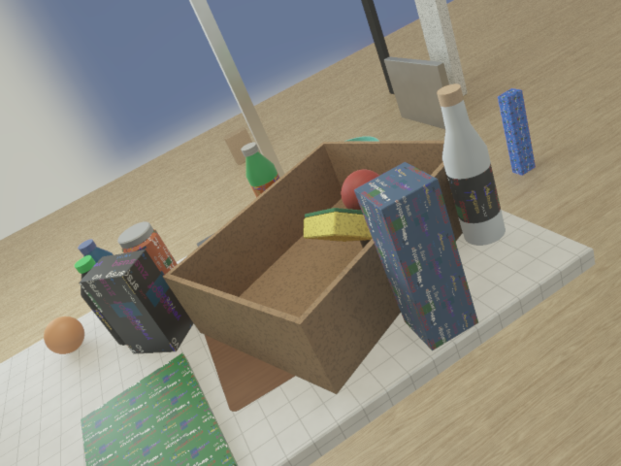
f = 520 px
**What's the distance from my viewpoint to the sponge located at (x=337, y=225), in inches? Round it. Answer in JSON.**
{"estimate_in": 28}

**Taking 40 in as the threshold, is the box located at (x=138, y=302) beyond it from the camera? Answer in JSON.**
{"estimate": false}

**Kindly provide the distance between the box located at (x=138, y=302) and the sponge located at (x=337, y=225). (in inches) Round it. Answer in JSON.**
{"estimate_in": 12}

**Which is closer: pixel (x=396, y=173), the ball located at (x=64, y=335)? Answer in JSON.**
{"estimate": "pixel (x=396, y=173)"}

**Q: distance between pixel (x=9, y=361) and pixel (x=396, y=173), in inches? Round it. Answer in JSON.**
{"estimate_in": 33}

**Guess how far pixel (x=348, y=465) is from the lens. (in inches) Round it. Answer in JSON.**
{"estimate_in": 63}

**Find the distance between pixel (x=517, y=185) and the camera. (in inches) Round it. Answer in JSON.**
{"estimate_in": 98}

